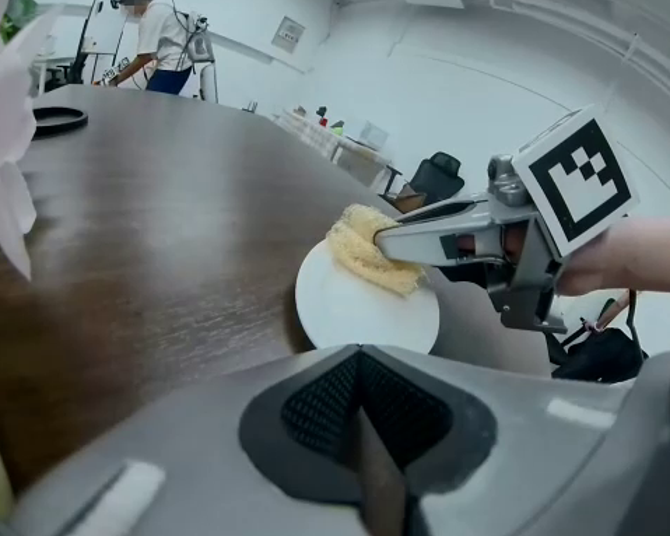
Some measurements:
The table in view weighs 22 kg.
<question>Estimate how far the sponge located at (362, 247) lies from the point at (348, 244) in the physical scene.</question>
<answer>1.3 centimetres</answer>
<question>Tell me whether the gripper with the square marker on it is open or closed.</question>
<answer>Closed on the scrubber</answer>
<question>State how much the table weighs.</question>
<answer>The table weighs 22 kg.</answer>
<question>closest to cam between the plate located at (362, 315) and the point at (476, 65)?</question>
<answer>The plate located at (362, 315)</answer>
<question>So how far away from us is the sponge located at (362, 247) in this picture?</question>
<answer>18.3 centimetres</answer>
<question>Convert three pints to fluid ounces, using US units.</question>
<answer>48 fluid ounces</answer>
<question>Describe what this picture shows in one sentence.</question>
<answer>A hand-held gripper with a black-and-white marker holds a yellowish scrubber against a white plate beside a dark brown table, with a person working in the background.</answer>
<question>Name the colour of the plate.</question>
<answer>White</answer>
